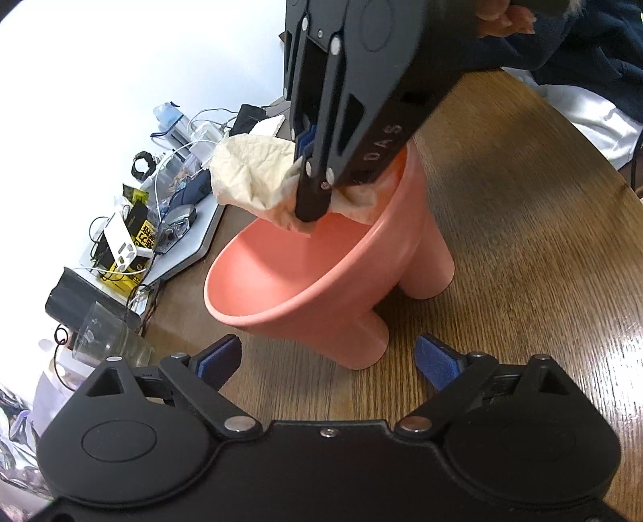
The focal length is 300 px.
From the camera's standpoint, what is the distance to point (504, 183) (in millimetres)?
180

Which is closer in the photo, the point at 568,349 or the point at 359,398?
the point at 568,349

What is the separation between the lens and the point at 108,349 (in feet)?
0.942

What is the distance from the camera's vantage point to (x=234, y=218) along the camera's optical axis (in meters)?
0.418

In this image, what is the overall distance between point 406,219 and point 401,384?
0.299 ft

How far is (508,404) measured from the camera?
0.194 feet

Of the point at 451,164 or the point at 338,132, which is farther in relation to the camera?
the point at 451,164

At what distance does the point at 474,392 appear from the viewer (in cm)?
7.1

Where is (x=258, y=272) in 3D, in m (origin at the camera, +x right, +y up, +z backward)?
(-0.044, -0.004, -0.182)

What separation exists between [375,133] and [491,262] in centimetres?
11.1

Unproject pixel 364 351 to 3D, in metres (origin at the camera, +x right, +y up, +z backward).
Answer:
(0.018, -0.046, -0.158)

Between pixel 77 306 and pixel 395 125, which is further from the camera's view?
pixel 77 306

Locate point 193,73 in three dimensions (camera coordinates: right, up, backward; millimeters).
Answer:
(-545, 770, -921)

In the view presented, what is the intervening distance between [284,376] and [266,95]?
4.818 ft

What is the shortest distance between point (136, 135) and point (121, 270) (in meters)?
0.465

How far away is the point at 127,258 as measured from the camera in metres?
0.486

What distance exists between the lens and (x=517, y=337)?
126 millimetres

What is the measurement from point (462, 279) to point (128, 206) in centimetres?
66.9

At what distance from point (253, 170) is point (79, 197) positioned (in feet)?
2.193

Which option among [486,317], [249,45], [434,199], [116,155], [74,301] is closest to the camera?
[486,317]

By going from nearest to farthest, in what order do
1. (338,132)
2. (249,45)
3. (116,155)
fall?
(338,132), (116,155), (249,45)

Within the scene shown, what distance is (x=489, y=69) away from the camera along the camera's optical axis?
0.271 m

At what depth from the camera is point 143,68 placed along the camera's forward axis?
709 mm
